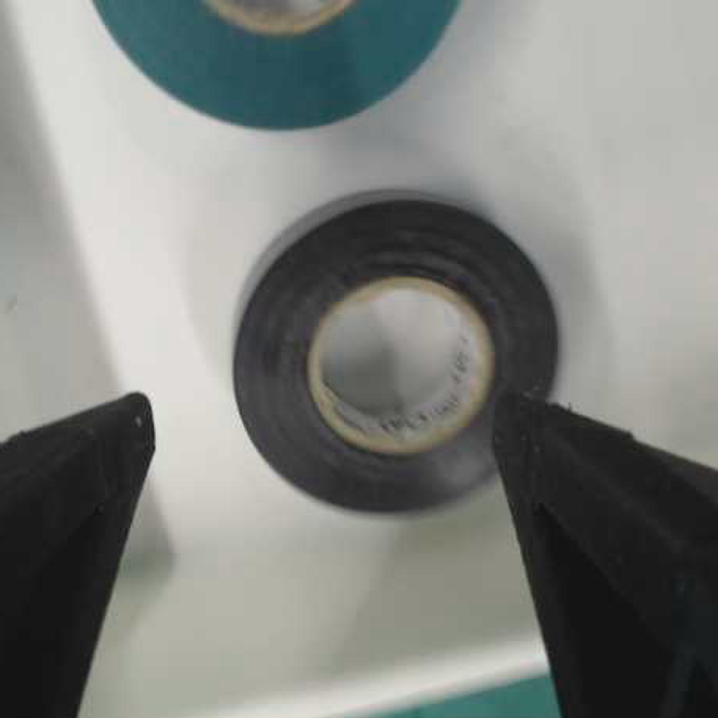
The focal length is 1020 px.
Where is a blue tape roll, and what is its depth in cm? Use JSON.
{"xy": [315, 77], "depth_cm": 18.6}
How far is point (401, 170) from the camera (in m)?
0.211
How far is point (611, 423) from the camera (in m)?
0.235
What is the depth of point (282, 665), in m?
0.211
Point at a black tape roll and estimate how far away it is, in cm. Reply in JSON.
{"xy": [404, 239], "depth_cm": 19.7}
